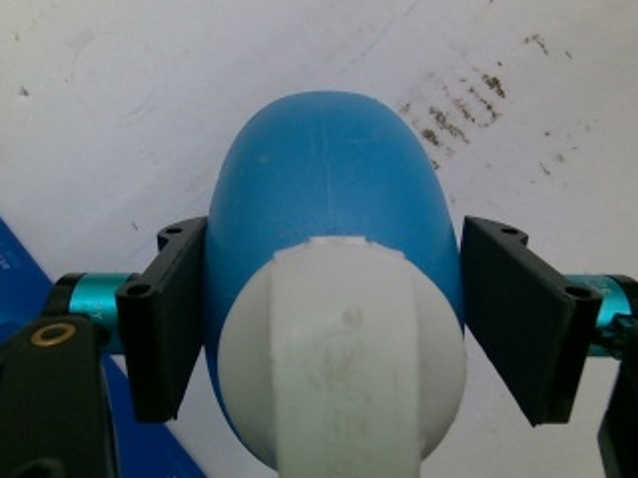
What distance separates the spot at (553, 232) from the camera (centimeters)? around 24.7 centimetres
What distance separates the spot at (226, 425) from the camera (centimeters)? around 24.6 centimetres
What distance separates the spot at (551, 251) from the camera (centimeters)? around 24.7 centimetres
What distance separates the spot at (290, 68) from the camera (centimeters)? around 24.3 centimetres
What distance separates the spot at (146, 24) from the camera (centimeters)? around 24.1 centimetres
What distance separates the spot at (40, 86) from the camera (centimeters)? around 24.1 centimetres
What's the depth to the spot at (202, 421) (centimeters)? around 24.6 centimetres
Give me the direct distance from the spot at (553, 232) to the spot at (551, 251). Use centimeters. around 1.1 centimetres
